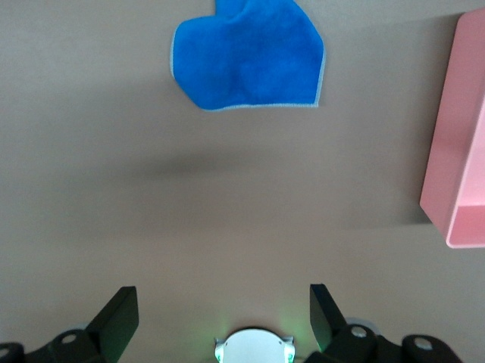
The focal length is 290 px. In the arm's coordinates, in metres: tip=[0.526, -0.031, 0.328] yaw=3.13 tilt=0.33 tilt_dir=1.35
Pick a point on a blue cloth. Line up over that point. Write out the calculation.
Blue cloth: at (255, 54)
Spot straight below the gripper: (249, 130)
Error right in the image: about 0.008 m
Error up in the image: about 0.112 m
Image right, in the arm's axes = (cos(yaw), sin(yaw)) = (cos(3.13), sin(3.13)) = (-1.000, 0.012)
Image up, in the arm's axes = (-sin(yaw), cos(yaw)) = (-0.012, -1.000)
Move = error right * image right + error up * image up = 0.008 * (-1.000, 0.012) + 0.112 * (-0.012, -1.000) = (-0.009, -0.112) m
Goal = tip + move = (0.526, -0.031) + (-0.009, -0.112) = (0.517, -0.143) m
Distance to move = sqrt((-0.009)^2 + (-0.112)^2) = 0.112 m
Already lined up (within 0.02 m)? 0.112 >= 0.02, so no
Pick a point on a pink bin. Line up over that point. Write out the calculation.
Pink bin: at (453, 188)
Spot straight below the gripper: (249, 130)
Error right in the image: about 0.290 m
Error up in the image: about -0.059 m
Image right, in the arm's axes = (cos(yaw), sin(yaw)) = (cos(3.13), sin(3.13)) = (-1.000, 0.012)
Image up, in the arm's axes = (-sin(yaw), cos(yaw)) = (-0.012, -1.000)
Move = error right * image right + error up * image up = 0.290 * (-1.000, 0.012) + (-0.059) * (-0.012, -1.000) = (-0.289, 0.062) m
Goal = tip + move = (0.526, -0.031) + (-0.289, 0.062) = (0.237, 0.031) m
Distance to move = sqrt((-0.289)^2 + 0.062^2) = 0.296 m
Already lined up (within 0.02 m)? 0.296 >= 0.02, so no
